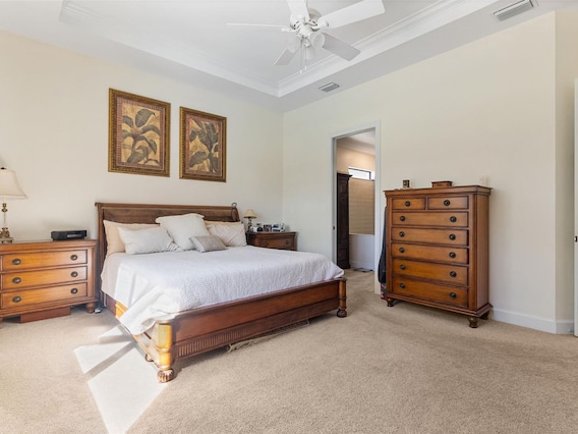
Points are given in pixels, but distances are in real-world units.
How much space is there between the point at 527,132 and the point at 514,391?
2450mm

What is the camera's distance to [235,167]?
5.34 metres

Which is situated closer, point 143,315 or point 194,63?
point 143,315

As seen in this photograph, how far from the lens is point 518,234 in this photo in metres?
3.13

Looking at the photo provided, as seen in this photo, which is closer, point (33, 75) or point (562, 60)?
point (562, 60)

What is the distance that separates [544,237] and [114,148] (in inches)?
196

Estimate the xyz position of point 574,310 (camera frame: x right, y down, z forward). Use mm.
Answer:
(2614, 851, 2810)

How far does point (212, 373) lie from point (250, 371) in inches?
10.4

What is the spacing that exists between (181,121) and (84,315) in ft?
9.28

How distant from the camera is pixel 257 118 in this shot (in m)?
5.63

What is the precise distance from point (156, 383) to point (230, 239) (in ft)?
7.94

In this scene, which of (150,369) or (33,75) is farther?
(33,75)

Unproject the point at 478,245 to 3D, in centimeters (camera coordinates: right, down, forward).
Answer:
(189, 28, 307)

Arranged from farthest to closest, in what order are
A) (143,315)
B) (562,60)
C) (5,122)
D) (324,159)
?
1. (324,159)
2. (5,122)
3. (562,60)
4. (143,315)

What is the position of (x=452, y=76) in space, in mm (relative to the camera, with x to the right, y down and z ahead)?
(1912, -1636, 3623)

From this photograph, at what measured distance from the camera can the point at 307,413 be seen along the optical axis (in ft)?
5.67

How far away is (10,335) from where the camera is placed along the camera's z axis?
9.39 feet

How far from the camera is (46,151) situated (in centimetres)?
366

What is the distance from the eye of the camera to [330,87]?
4.73 meters

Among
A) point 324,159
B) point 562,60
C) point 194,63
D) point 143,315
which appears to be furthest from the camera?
point 324,159

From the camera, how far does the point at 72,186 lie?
383 cm

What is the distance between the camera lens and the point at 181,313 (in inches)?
85.8

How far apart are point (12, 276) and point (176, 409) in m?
2.47
